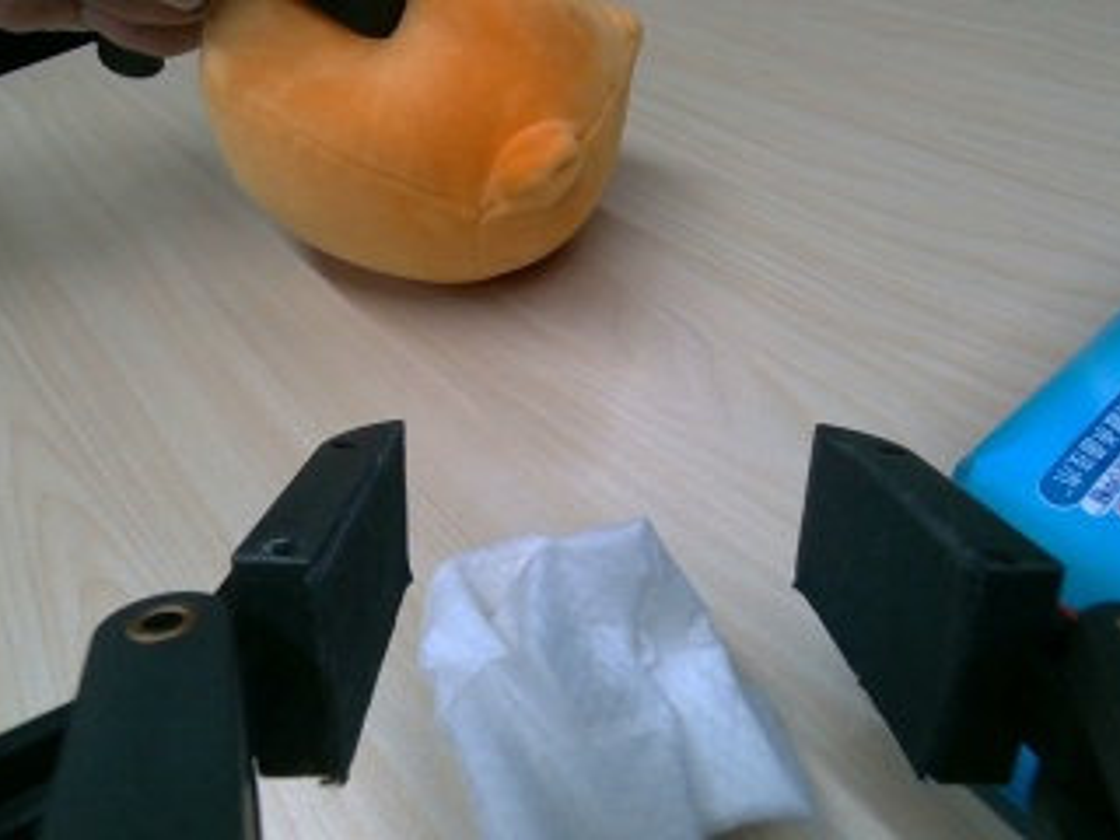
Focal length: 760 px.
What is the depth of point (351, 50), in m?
0.223
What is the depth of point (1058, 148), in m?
0.293
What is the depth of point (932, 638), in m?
0.074
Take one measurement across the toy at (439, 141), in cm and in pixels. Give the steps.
Physical size ≈ 13.3 cm
Edges: (218, 141), (617, 141)
Size in pixels = 617 - 218 = 399 px
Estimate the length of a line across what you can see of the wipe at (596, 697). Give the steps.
Physical size ≈ 5.3 cm
Edges: (455, 745), (727, 654)
Size in pixels = sqrt((727 - 455)^2 + (745 - 654)^2) = 287 px
